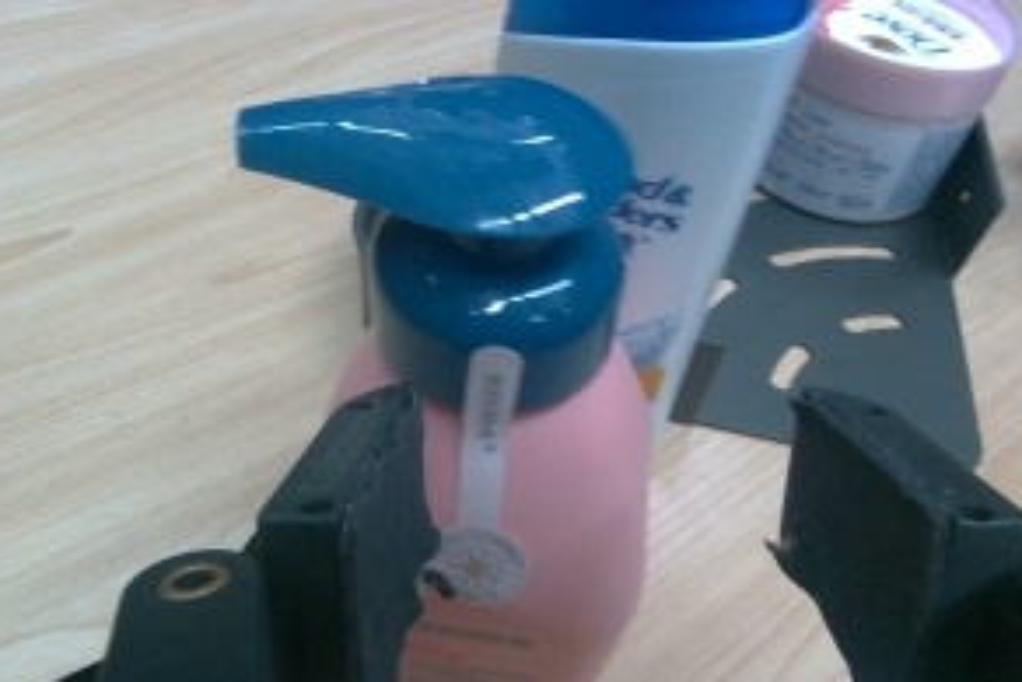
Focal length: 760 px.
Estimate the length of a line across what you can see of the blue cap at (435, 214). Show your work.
True size ≈ 4.1 cm
Endpoints: (435, 82), (435, 396)
Size in the image = 396 − 82 = 314 px
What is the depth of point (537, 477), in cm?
12.1
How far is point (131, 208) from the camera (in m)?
0.294
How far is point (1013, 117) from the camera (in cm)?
39.7
